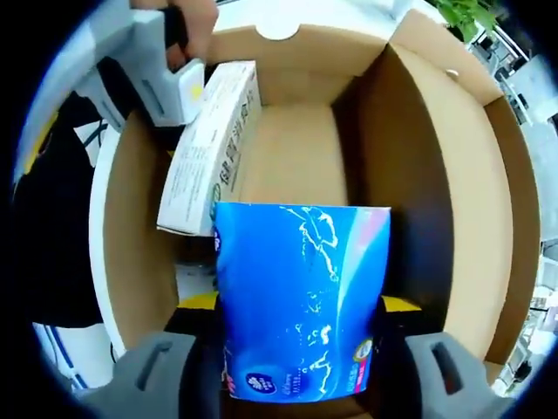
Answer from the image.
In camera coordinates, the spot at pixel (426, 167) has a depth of 7 cm.
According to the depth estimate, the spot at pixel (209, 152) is 8 cm from the camera.
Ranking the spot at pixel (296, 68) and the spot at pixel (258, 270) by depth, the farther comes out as the spot at pixel (296, 68).
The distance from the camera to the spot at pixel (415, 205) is 8 cm.
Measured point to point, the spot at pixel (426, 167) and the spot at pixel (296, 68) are 11 cm apart.
